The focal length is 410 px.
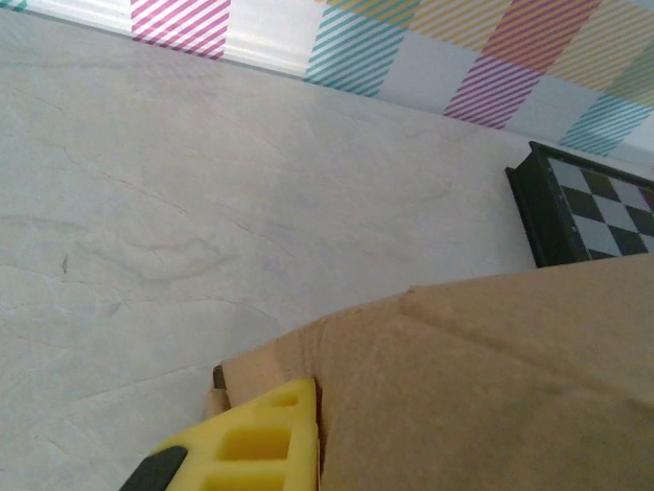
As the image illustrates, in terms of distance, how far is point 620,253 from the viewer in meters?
0.370

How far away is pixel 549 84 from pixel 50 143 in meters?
0.508

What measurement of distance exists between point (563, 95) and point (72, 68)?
522 millimetres

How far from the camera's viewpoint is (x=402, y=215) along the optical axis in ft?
1.210

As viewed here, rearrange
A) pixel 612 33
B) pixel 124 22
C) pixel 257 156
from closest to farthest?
pixel 257 156
pixel 124 22
pixel 612 33

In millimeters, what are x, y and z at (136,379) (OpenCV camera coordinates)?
(-104, 74, 222)

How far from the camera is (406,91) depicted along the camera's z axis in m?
0.473

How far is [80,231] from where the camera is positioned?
0.860 feet

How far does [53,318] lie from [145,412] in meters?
0.076

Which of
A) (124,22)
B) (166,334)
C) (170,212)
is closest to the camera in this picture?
(166,334)

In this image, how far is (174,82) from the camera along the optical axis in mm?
376

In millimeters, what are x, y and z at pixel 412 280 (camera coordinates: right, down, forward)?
(68, 28, 327)

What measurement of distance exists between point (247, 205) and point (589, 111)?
457 mm

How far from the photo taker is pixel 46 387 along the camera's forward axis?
207mm

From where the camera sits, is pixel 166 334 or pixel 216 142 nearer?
pixel 166 334

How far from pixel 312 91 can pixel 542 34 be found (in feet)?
0.816

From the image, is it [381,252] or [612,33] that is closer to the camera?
[381,252]

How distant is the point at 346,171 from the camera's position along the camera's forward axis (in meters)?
0.378

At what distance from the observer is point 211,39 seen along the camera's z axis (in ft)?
1.341

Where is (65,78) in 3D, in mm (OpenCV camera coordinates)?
(-217, -138, 336)

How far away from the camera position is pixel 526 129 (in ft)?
1.728

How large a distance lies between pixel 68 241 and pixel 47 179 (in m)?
0.056

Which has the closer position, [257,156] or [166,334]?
[166,334]
